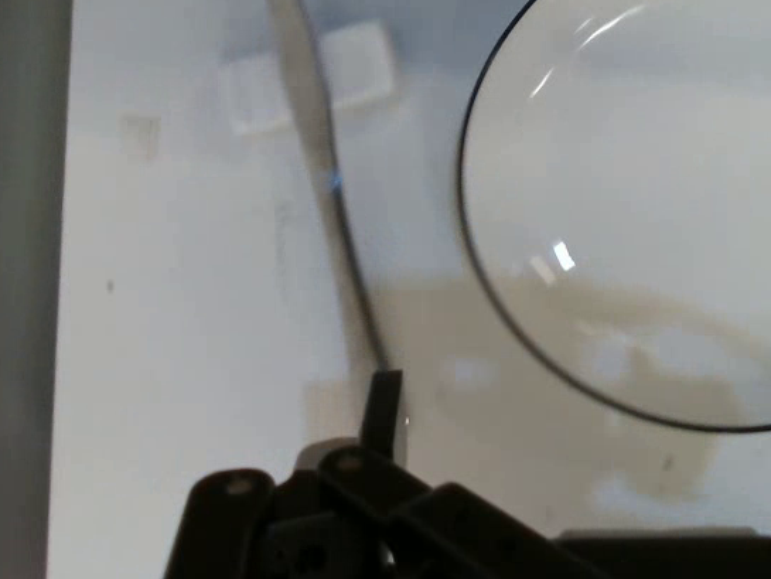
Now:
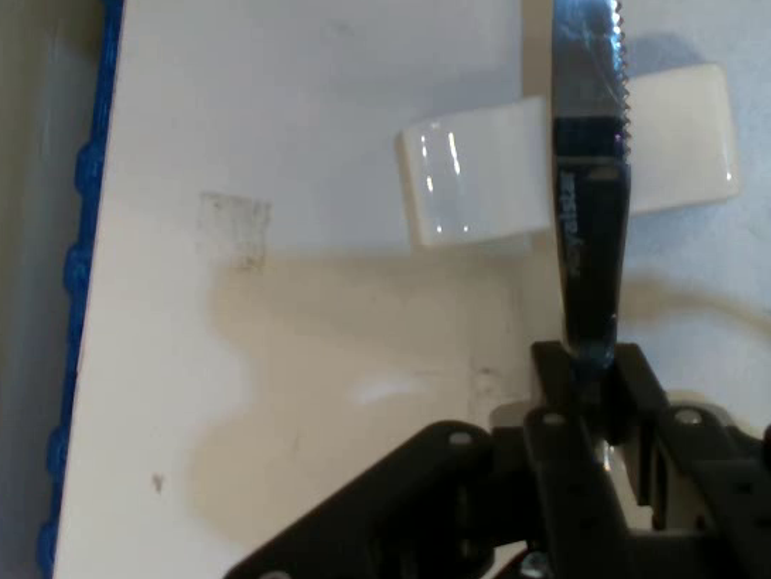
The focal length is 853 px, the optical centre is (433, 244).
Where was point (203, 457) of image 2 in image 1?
[131, 271]
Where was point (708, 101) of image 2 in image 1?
[370, 40]
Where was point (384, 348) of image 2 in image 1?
[224, 199]
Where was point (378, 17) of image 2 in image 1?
[207, 7]
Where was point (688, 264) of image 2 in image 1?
[383, 135]
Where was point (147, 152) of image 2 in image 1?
[88, 97]
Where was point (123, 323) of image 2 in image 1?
[82, 197]
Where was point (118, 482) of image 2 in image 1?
[86, 289]
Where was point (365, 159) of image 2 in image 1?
[206, 90]
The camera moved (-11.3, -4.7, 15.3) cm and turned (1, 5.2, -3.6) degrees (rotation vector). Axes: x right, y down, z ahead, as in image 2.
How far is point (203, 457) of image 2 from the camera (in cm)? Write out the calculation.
Same point in image 1: (131, 271)
Lens distortion: small
Without the rotation = (131, 271) rotated by (-1, -5.2, 3.6) degrees = (39, 265)
Shift in y = 265 - 457 = -192 px
Pixels from centre = 265 - 244 = 21 px
Depth = (focal length * move down - pixels from centre * move ahead) / shift = (853 * (-4.7) - 21 * 15.3) / (-192) = (-4009.1 - 321.3) / (-192) = -4330.4 / (-192) = 22.6 cm
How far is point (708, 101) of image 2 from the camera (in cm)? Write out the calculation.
Same point in image 1: (370, 40)
Lens distortion: small
Without the rotation = (370, 40) rotated by (-1, -5.2, 3.6) degrees = (305, 48)
Shift in x = 305 - 708 = -403 px
Pixels from centre = 305 - 433 = -128 px
Depth = (focal length * move right - pixels from centre * move ahead) / shift = (853 * (-11.3) - (-128) * 15.3) / (-403) = (-9638.9 - (-1958.4)) / (-403) = -7680.5 / (-403) = 19.1 cm
